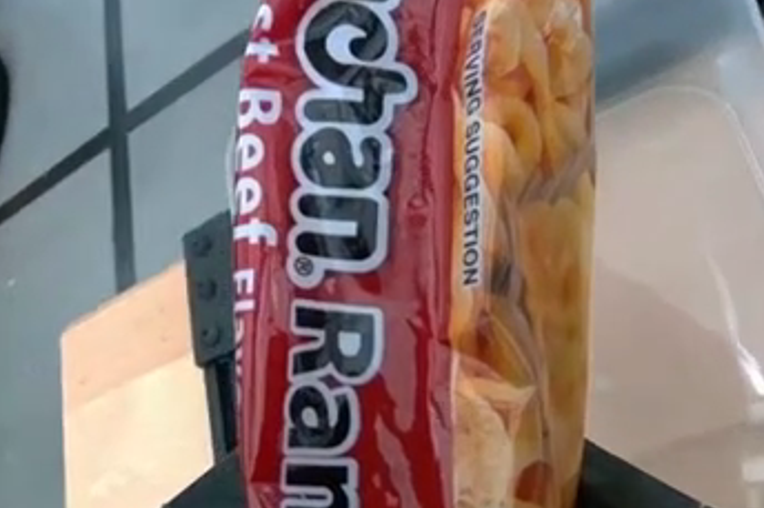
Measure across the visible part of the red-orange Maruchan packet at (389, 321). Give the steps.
Actual span ≈ 3.5 cm
Opposite edges: (236, 321), (589, 321)
Span in the image = 589 - 236 = 353 px
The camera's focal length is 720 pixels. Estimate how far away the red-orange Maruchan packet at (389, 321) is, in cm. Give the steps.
Depth = focal length · actual span / span in the image = 720 · 3.5 / 353 = 7.1 cm
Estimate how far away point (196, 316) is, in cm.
28.4
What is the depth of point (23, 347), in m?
1.82
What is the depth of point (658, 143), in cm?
21.9
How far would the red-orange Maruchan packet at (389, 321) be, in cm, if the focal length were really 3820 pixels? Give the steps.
Depth = focal length · actual span / span in the image = 3820 · 3.5 / 353 = 37.9 cm
